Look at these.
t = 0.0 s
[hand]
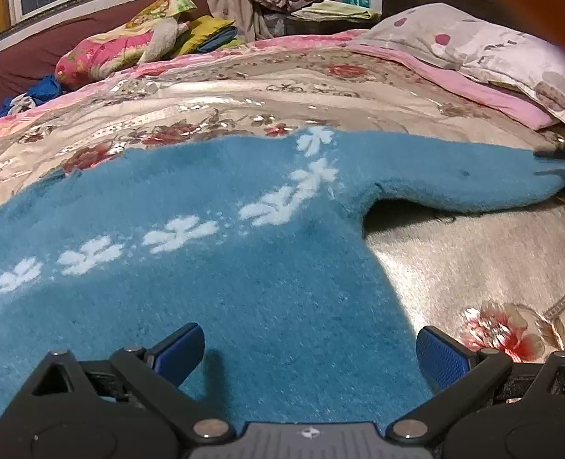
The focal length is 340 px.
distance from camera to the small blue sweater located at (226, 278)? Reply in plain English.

Estimated at 0.192 m.

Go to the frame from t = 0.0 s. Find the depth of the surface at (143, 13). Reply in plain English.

I'd estimate 1.510 m.

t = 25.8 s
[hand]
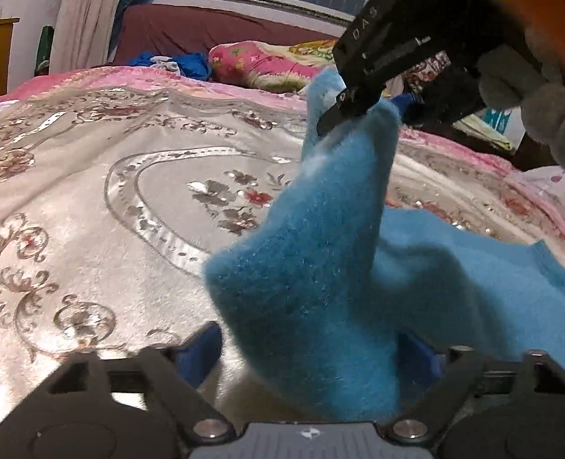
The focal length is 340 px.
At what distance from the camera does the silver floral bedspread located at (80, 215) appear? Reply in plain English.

Estimated at 0.241 m.

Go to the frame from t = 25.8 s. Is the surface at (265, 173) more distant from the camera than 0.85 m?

no

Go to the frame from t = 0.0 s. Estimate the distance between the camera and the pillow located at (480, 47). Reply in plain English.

Close to 0.540 m.

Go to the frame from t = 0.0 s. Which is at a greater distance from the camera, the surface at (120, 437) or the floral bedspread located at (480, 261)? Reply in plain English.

My answer is the floral bedspread located at (480, 261).

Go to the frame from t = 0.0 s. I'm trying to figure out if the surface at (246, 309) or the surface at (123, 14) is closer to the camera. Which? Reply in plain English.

That would be the surface at (246, 309).

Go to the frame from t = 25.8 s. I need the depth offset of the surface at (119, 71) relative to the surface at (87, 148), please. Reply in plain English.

It's 0.605 m farther away.

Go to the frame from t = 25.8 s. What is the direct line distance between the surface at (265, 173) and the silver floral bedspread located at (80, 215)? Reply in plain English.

0.241 m or so.

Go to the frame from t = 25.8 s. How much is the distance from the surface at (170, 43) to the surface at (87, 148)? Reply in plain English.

I get 1.781 m.

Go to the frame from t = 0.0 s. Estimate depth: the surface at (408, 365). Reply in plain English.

About 0.144 m.

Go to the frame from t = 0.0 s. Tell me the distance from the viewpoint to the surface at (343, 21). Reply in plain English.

Looks like 1.284 m.

